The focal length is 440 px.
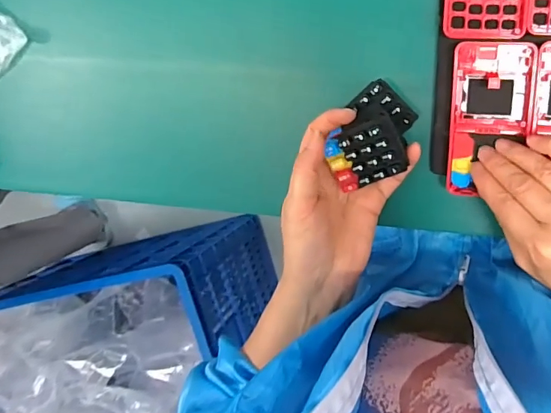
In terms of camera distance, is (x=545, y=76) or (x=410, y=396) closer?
(x=410, y=396)

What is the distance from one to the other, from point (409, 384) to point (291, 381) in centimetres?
8.4

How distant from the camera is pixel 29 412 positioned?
116.0 centimetres

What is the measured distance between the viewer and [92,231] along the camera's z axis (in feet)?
4.55

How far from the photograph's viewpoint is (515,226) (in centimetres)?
28.5

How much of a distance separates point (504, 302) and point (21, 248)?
3.920 feet

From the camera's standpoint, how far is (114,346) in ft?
3.65

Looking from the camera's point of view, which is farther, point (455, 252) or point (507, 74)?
point (455, 252)

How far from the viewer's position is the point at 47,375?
1.14 m

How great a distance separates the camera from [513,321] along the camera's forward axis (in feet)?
0.98

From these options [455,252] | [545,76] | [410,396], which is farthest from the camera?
[455,252]

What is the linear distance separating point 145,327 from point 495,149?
98.8 cm

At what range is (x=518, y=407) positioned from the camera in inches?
8.71

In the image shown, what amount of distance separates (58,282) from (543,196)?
4.265 feet

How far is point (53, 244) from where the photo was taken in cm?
130.0

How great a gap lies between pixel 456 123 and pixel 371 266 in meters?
0.15

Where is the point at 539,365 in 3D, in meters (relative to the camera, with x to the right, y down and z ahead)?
(0.162, 0.097, 0.255)

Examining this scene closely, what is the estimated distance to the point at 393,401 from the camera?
26.2cm

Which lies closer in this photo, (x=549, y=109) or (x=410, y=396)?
(x=410, y=396)

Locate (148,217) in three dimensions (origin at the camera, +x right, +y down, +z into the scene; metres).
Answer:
(-0.363, 0.022, 1.466)

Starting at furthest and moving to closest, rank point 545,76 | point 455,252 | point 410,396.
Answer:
point 455,252 > point 545,76 > point 410,396

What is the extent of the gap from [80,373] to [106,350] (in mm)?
95

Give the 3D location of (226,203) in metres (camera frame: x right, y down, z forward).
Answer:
(-0.070, -0.009, 0.747)
